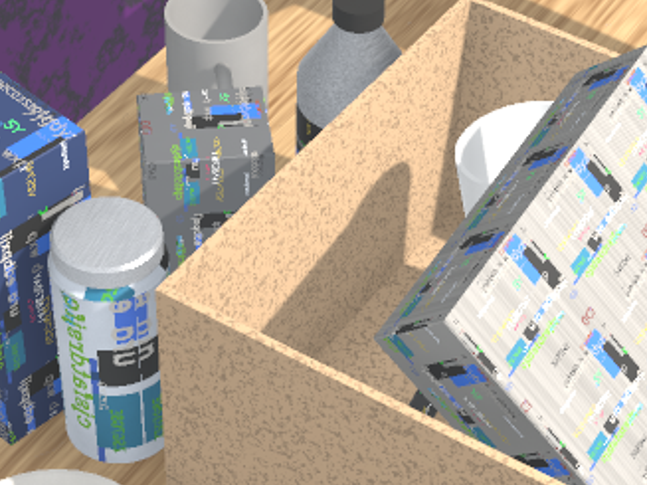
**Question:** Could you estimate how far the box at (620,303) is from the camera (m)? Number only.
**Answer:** 0.911

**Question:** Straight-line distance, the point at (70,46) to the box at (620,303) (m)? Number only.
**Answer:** 0.837

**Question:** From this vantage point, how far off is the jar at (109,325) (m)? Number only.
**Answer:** 0.976

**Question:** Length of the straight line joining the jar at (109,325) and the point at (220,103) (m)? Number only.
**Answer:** 0.185

